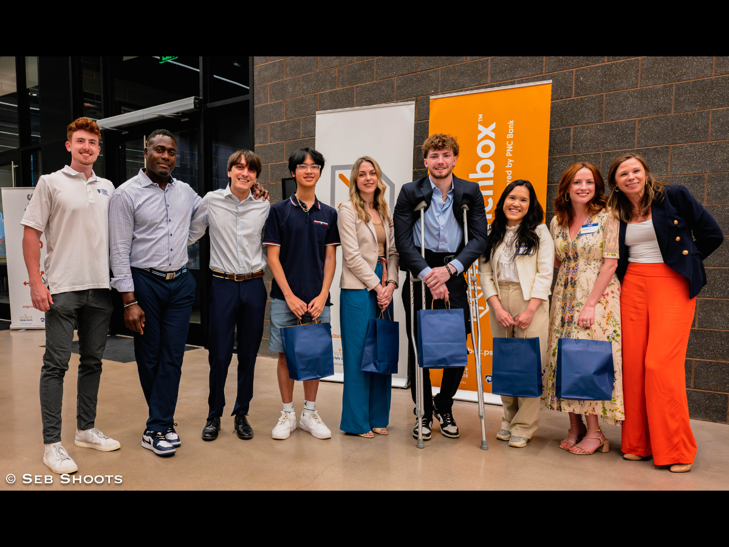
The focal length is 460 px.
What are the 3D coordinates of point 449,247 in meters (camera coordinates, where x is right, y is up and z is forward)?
(0.50, 0.15, 2.71)

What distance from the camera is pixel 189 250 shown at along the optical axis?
576 cm

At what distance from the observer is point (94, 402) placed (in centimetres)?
257

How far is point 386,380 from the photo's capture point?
2.79 m

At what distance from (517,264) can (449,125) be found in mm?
1530

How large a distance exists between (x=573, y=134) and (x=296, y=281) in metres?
2.35

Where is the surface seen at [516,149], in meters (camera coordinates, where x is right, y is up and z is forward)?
(1.12, 0.91, 3.40)

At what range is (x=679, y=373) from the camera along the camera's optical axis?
7.73 ft

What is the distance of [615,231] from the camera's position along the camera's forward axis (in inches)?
97.3

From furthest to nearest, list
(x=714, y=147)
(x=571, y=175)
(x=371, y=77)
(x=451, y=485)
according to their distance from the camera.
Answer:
1. (x=371, y=77)
2. (x=714, y=147)
3. (x=571, y=175)
4. (x=451, y=485)

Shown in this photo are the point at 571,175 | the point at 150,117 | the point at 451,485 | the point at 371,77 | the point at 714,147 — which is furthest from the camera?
the point at 150,117

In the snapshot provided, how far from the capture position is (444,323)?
2.50 m

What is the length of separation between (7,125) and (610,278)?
9.49 meters

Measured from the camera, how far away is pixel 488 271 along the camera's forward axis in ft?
9.06

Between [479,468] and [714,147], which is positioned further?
[714,147]

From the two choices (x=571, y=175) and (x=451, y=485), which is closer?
(x=451, y=485)

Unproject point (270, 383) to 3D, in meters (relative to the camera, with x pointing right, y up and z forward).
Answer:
(-0.81, -0.95, 4.01)

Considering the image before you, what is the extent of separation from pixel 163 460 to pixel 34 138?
742 centimetres

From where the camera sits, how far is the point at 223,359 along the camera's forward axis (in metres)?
2.69

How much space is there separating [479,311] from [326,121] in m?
2.14

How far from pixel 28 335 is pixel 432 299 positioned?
6.02 meters

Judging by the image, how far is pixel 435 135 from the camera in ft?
8.72

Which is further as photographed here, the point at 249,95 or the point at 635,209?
the point at 249,95
